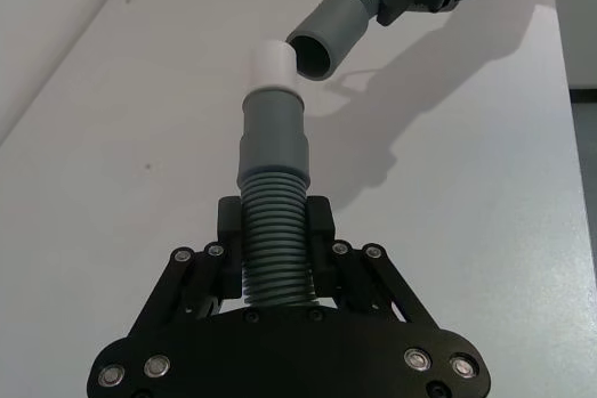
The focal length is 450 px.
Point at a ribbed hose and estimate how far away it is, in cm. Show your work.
Pixel: (273, 195)
Edges: (244, 240), (304, 237)
Size in pixels = sqrt((304 - 244)^2 + (240 - 237)^2) = 60 px
Physical size: about 2.0 cm
Depth = focal length * physical size / size in pixels = 450 * 2.0 / 60 = 15.0 cm
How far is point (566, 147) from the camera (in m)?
0.34
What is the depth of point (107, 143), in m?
0.39
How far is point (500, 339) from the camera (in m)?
0.26
